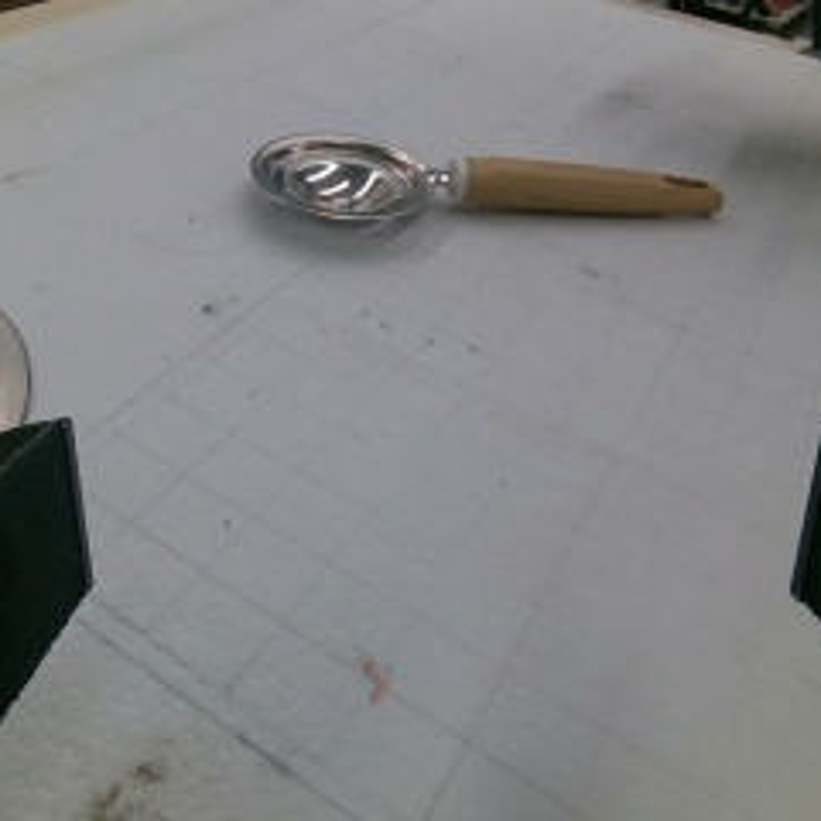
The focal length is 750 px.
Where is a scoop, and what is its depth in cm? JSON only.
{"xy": [343, 179], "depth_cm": 30.8}
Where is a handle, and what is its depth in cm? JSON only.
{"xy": [507, 183], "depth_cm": 30.6}
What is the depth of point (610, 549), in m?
0.195
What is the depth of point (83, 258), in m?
0.264
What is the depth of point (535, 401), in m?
0.233
